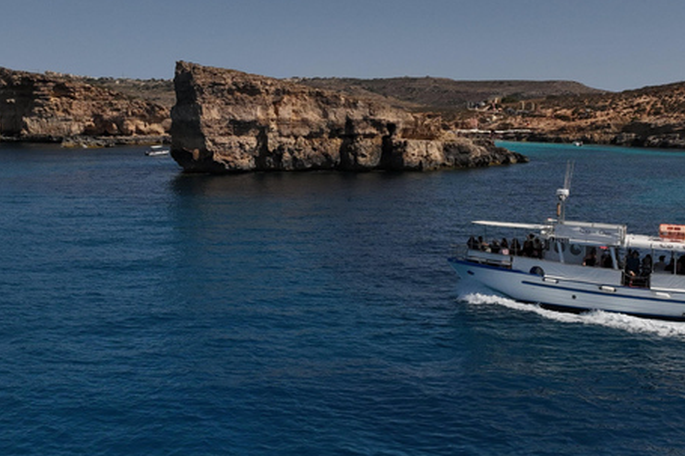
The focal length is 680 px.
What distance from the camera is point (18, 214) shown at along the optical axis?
6218cm

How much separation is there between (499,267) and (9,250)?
3273cm

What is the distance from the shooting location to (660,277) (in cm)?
3276

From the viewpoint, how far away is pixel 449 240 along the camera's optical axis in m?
51.5

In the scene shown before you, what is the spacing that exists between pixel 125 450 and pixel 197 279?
1963cm

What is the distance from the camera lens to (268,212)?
6246 centimetres

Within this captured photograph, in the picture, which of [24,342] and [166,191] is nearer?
[24,342]

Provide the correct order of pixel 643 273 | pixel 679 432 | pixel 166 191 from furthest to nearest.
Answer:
1. pixel 166 191
2. pixel 643 273
3. pixel 679 432

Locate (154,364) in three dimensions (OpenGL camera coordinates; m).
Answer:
(-7.27, -5.30, -28.10)

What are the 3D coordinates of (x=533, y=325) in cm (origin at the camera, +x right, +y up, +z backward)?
(918, -468, -3254)

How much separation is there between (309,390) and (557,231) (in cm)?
1710

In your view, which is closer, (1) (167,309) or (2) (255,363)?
(2) (255,363)

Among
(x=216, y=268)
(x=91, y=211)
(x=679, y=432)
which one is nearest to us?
(x=679, y=432)

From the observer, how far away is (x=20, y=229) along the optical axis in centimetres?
5548

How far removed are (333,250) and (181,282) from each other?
11521 millimetres

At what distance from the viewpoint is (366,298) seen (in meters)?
36.7

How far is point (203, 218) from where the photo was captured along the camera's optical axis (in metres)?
59.8

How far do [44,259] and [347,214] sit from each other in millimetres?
25383

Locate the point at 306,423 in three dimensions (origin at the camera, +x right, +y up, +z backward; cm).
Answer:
(-110, -628, -2290)

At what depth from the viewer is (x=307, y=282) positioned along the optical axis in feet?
131

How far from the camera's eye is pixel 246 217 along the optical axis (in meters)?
60.4

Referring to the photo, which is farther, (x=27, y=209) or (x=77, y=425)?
(x=27, y=209)

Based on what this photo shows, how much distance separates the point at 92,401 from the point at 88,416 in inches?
42.9
